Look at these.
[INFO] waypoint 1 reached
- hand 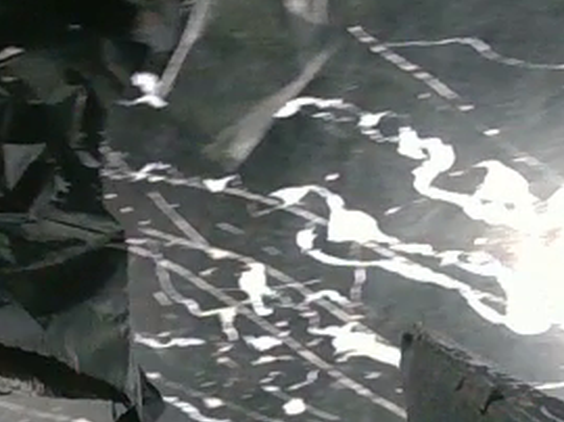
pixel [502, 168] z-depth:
34.0 cm
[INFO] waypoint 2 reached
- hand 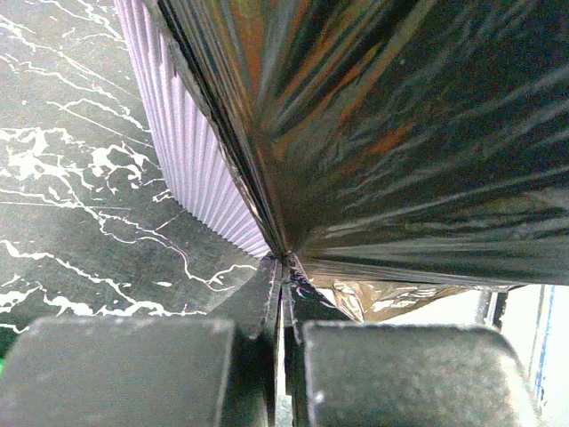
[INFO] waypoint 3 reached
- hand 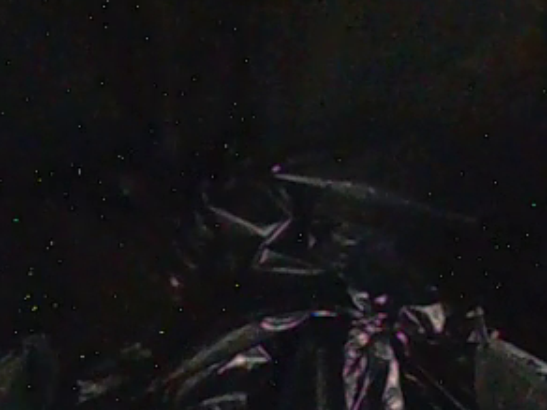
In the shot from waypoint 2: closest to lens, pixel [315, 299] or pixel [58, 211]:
pixel [315, 299]
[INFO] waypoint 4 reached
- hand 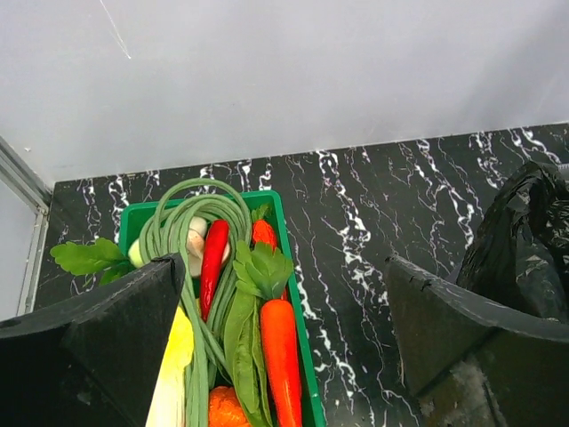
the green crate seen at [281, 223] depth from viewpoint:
53.7 cm
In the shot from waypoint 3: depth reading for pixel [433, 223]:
18.6 cm
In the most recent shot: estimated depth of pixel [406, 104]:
64.8 cm
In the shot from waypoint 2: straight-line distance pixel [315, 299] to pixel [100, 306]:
23.1 cm
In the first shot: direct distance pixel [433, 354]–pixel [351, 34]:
24.4 cm
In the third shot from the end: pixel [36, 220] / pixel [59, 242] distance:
2.4 cm
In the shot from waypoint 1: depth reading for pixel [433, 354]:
13.6 cm
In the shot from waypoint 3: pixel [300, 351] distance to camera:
17.8 cm
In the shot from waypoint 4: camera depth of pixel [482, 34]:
55.0 cm
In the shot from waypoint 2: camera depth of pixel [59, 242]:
26.4 cm
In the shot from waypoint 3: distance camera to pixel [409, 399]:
17.2 cm
